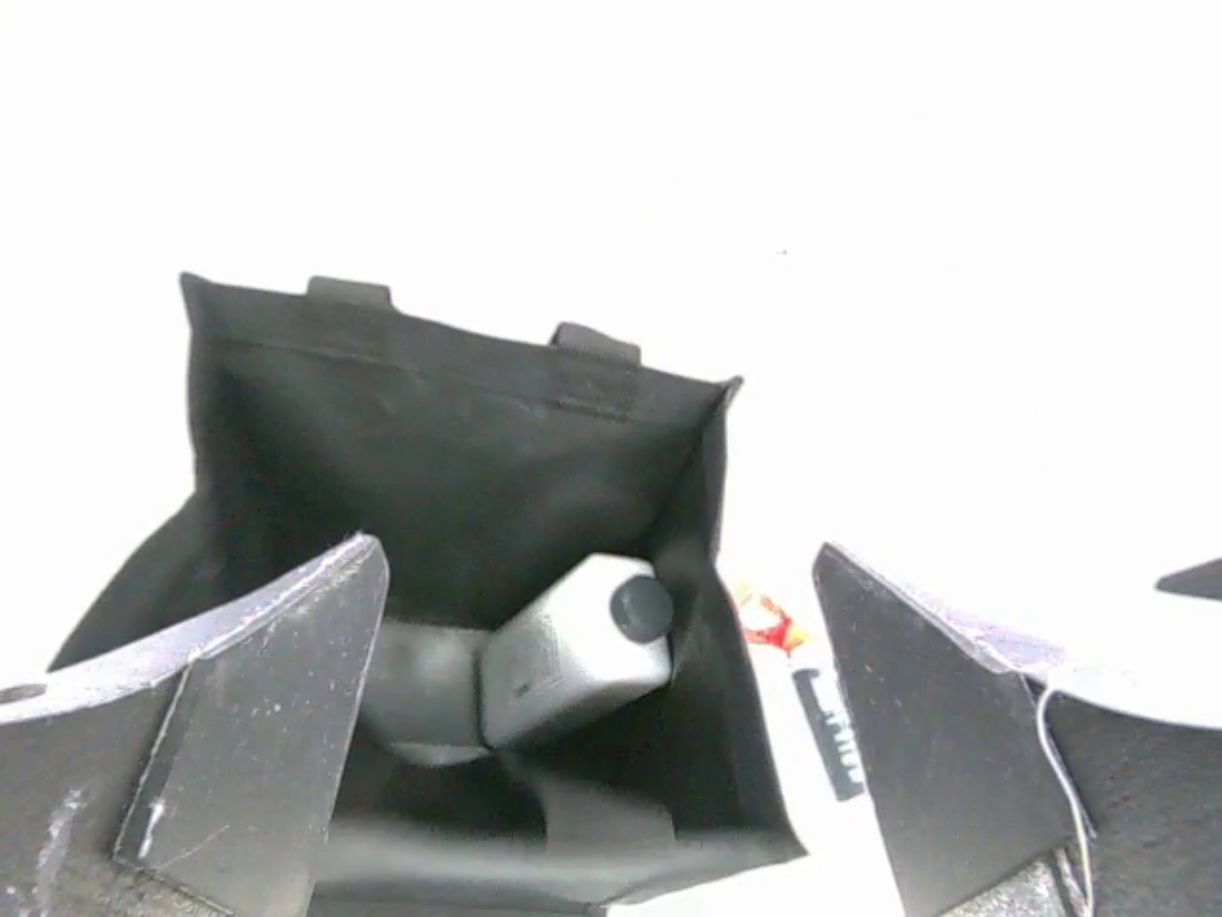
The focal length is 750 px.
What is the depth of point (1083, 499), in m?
0.759
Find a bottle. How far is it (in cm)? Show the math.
Pixel: (583, 650)
Endpoints: (541, 594), (599, 715)
Size in the image = sqrt((599 - 541)^2 + (715 - 594)^2) = 134 px
Actual size ≈ 8.1 cm
Distance from the camera = focal length * actual size / size in the image = 750 * 8.1 / 134 = 45.3 cm
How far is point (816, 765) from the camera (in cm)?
56.5
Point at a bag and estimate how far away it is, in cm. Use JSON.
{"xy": [493, 459], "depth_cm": 41.0}
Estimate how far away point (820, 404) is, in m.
0.781
